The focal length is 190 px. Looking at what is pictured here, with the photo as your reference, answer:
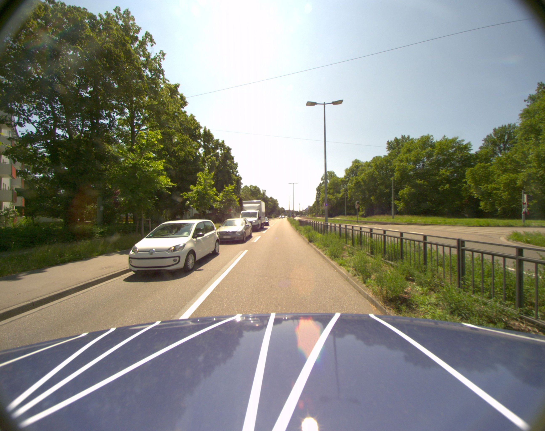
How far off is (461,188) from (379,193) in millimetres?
18372

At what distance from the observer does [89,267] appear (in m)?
6.13

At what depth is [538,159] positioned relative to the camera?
28.2 metres

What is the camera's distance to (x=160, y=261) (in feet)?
16.0

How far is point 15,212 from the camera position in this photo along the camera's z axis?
20.1 meters

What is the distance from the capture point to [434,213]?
4939 centimetres

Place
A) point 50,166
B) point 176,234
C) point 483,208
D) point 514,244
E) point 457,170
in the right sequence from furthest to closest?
1. point 457,170
2. point 483,208
3. point 50,166
4. point 514,244
5. point 176,234

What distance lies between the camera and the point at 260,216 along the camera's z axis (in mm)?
21464

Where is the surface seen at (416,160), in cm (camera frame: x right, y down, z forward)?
(4014, -1611, 5380)

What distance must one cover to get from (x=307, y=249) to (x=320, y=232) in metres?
3.79

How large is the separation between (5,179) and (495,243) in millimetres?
44542

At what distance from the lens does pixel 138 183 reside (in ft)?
35.6

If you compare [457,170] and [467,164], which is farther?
[467,164]

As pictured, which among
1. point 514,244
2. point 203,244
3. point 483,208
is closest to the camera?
point 203,244

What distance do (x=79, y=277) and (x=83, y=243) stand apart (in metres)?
4.50

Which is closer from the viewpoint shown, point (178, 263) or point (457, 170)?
point (178, 263)

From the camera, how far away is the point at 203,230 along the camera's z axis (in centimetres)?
688

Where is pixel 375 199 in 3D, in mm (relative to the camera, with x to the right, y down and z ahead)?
(31933, -5663, 60101)

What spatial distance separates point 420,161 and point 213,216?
187 ft

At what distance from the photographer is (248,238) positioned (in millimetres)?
14063

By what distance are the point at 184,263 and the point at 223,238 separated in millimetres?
5619

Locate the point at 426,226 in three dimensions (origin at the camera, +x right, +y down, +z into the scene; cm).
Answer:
(1721, 105, 2150)

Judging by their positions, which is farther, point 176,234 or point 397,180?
point 397,180
